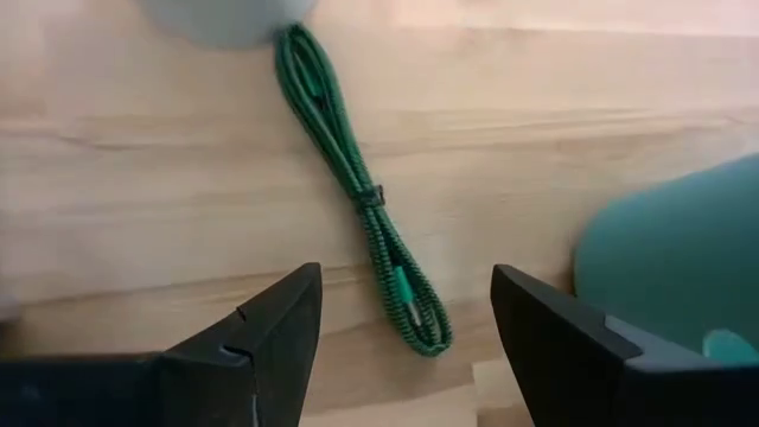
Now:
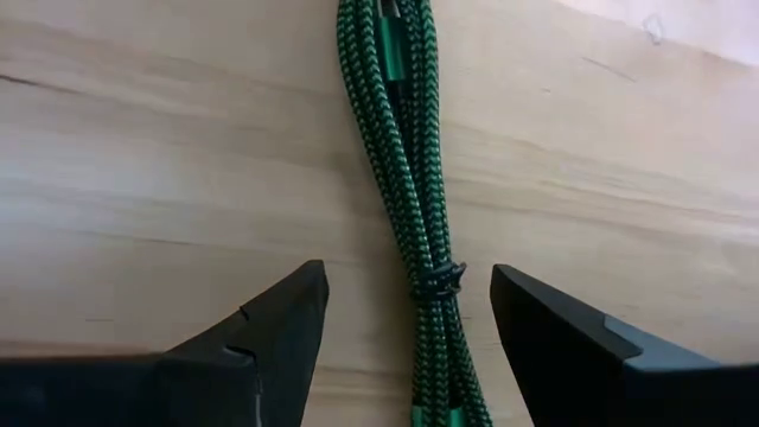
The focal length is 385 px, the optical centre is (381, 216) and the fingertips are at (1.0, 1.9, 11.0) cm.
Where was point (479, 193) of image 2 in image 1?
[387, 148]
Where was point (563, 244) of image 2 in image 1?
[451, 166]
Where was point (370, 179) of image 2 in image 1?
[317, 154]
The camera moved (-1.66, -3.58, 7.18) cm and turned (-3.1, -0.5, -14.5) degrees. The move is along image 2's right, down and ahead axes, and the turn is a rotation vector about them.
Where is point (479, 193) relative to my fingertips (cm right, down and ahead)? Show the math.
Same point in image 1: (387, 148)
Lens distortion: small
Corrected for the turn = (387, 148) rotated by (3.1, 0.5, 14.5) degrees = (410, 131)
Parallax in x = 410 − 479 = -69 px
Pixels from centre = 410 − 381 = 29 px
Depth = (focal length × move right − pixels from centre × move ahead) / parallax = (385 × (-1.66) − 29 × 7.18) / (-69) = (-639.1 − 208.22) / (-69) = -847.32 / (-69) = 12.3 cm
Right of the camera = (x − centre x) × depth / focal length = (479 − 381) × 12.3 / 385 = 3.1 cm
Down from the camera = (y − centre y) × depth / focal length = (193 − 216) × 12.3 / 385 = -0.7 cm
From the fingertips = (right, down, depth) − fingertips = (3.1, -0.7, 12.3) − (1.0, 1.9, 11.0) = (2.1, -2.6, 1.3) cm
Between the fingers? no
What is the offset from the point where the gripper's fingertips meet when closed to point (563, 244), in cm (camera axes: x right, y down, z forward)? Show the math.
Same point in image 1: (451, 166)
Lens distortion: small
Corrected for the turn = (451, 166) rotated by (3.1, 0.5, 14.5) degrees = (468, 165)
Parallax in x = 468 − 563 = -95 px
Pixels from centre = 468 − 381 = 87 px
Depth = (focal length × move right − pixels from centre × move ahead) / parallax = (385 × (-1.66) − 87 × 7.18) / (-95) = (-639.1 − 624.66) / (-95) = -1263.76 / (-95) = 13.3 cm
Right of the camera = (x − centre x) × depth / focal length = (563 − 381) × 13.3 / 385 = 6.3 cm
Down from the camera = (y − centre y) × depth / focal length = (244 − 216) × 13.3 / 385 = 1.0 cm
From the fingertips = (right, down, depth) − fingertips = (6.3, 1.0, 13.3) − (1.0, 1.9, 11.0) = (5.3, -0.9, 2.3) cm
Between the fingers? no
